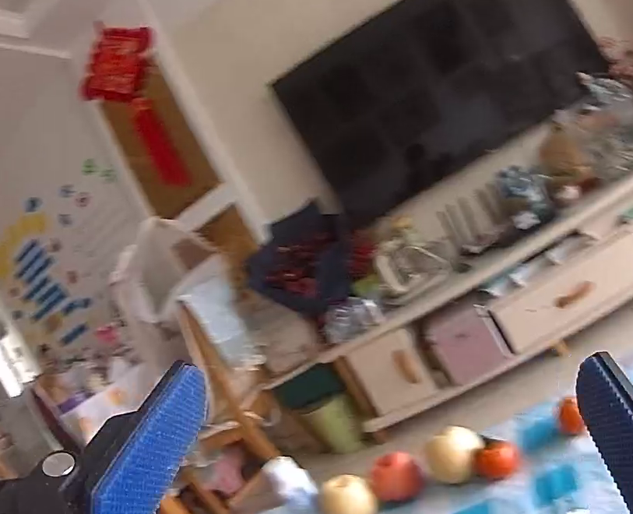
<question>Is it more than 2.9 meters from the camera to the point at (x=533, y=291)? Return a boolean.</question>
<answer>false</answer>
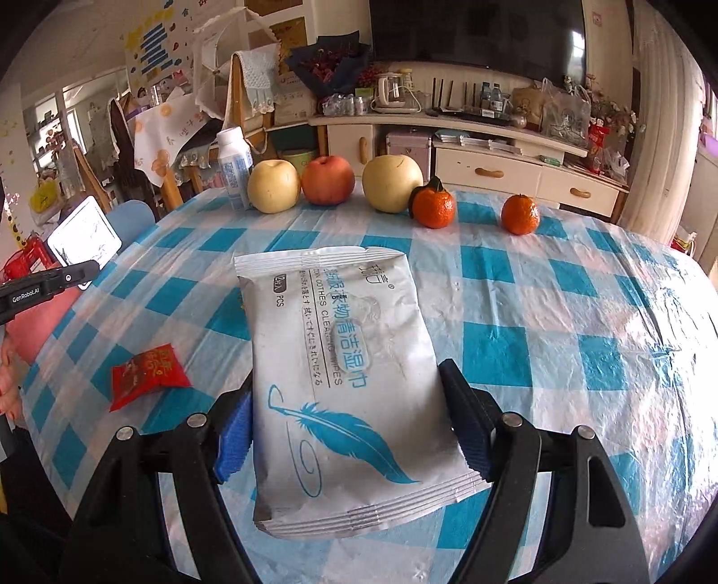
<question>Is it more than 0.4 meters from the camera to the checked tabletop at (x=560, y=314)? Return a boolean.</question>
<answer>false</answer>
